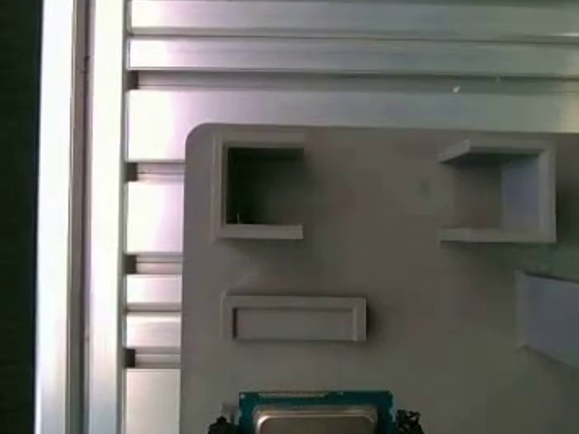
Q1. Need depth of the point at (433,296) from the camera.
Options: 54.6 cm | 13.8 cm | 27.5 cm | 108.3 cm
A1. 27.5 cm

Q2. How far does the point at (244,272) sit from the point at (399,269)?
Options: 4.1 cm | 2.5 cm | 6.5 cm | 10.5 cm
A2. 6.5 cm

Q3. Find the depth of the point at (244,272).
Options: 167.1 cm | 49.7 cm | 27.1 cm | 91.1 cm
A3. 27.1 cm

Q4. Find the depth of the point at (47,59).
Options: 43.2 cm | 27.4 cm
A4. 27.4 cm

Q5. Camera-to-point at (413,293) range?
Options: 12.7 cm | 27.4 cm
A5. 27.4 cm

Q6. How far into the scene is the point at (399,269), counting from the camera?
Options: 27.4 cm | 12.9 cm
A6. 27.4 cm

